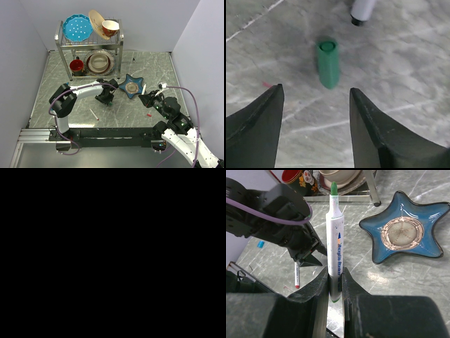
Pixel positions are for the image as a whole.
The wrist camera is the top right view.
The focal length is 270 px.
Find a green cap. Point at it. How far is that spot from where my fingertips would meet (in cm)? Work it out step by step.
Where the fingertips would meet: pixel (316, 92), depth ≈ 14.9 cm
Green cap: pixel (328, 63), depth ≈ 16.2 cm
Forward = object depth − fingertip depth = 16.2 − 14.9 = 1.3 cm
Right of the fingertips ≈ 0.7 cm
Down from the fingertips ≈ -1.6 cm
Straight-line distance = √(forward² + right² + down²) = √(1.3² + 0.7² + (-1.6)²) = 2.2 cm
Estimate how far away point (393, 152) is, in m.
0.06
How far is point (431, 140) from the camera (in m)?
0.26
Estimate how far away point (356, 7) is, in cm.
13.6
